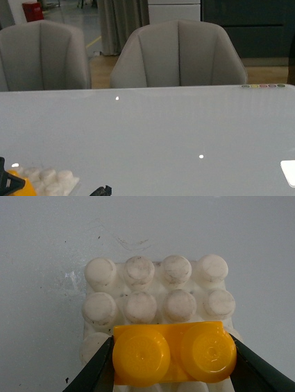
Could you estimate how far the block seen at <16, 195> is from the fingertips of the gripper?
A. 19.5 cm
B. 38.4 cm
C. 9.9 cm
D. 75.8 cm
B
